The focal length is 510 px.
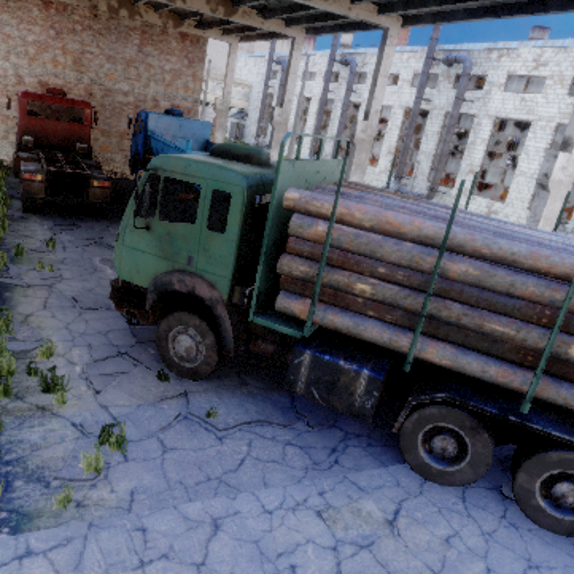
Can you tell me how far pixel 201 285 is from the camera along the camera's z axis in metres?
8.07

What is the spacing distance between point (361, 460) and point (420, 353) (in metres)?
1.98

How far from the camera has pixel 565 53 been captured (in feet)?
98.5

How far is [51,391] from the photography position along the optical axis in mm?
7604

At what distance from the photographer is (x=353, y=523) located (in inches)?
251

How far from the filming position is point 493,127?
34.3 metres

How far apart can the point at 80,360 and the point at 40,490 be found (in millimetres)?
3174

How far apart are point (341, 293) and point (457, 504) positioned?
10.9 feet

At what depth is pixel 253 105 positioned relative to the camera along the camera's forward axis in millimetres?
65842

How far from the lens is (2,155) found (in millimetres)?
23682

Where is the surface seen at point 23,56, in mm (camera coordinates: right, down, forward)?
(-12116, -10542, 22669)

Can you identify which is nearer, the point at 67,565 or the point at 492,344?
the point at 67,565

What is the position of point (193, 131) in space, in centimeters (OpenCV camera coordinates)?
(-418, -686, 2227)

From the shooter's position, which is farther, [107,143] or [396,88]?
[396,88]

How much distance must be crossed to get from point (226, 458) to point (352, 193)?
426cm

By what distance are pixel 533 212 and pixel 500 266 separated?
5.25m

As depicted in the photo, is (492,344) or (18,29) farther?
(18,29)

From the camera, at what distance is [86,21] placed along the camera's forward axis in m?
23.4

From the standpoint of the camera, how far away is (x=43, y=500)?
5.70 meters

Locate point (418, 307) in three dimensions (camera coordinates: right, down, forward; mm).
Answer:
(1709, 275, 6760)

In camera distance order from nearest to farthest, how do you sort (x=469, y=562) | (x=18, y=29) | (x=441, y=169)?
(x=469, y=562), (x=18, y=29), (x=441, y=169)

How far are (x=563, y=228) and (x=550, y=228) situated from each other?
21370mm

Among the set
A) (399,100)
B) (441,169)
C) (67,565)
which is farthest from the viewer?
(399,100)
